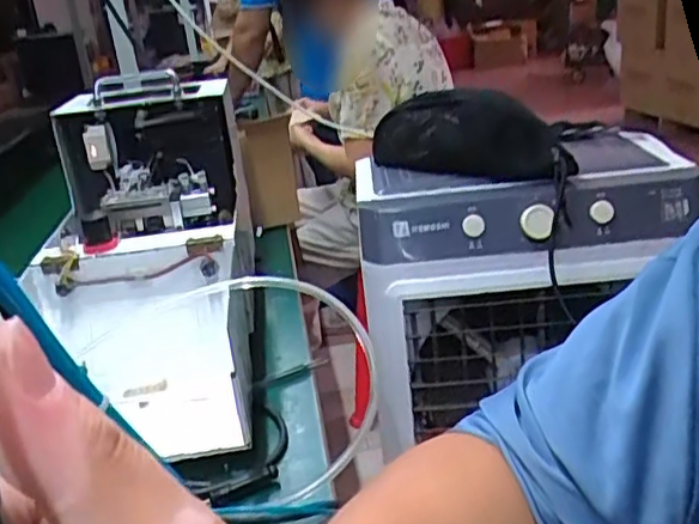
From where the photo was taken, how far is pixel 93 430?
14.7 centimetres

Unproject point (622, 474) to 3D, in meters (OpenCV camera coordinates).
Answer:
(0.122, 0.095, 0.320)

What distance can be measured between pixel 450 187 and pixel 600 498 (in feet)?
1.842

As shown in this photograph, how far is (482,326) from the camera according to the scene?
0.864 meters

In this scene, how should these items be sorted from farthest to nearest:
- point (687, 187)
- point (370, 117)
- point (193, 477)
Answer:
1. point (370, 117)
2. point (687, 187)
3. point (193, 477)

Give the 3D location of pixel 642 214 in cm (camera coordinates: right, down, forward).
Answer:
(32.5, -5.3, 79.6)

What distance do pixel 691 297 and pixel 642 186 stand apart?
0.514 metres

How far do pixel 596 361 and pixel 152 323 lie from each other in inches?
21.85

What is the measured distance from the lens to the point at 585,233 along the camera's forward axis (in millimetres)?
800

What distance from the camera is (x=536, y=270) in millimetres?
812

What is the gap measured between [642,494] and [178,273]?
0.547 meters

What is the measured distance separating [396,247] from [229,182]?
268mm

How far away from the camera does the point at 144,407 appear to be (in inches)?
27.81

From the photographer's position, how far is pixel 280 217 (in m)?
1.289

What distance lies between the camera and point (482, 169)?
854 mm

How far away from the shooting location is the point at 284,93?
2.453 meters

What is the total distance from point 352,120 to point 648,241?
2.546 ft

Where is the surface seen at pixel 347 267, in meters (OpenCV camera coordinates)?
(-0.005, 0.014, 1.823)

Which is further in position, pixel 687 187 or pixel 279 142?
pixel 279 142

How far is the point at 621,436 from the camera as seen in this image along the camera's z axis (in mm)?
323

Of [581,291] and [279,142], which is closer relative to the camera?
[581,291]

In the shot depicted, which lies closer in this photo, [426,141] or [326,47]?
[426,141]

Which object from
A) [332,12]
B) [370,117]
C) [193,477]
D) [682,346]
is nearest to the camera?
[682,346]
